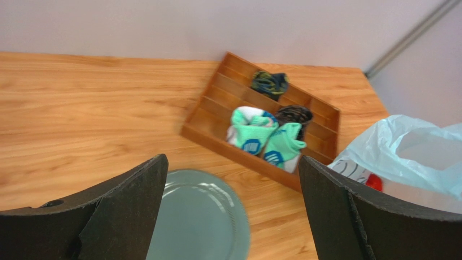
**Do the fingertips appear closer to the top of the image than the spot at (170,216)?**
Yes.

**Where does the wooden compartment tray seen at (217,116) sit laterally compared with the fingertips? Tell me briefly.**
Looks like 4.2 cm to the left.

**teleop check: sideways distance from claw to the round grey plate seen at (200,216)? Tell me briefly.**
Approximately 6.0 cm to the left.

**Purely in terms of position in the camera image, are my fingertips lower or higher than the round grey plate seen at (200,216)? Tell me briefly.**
The fingertips are higher in the camera image.

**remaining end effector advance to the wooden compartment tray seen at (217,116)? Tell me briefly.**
Roughly 29.6 cm.

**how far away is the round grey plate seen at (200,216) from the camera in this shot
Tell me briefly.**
Maybe 42.1 cm.

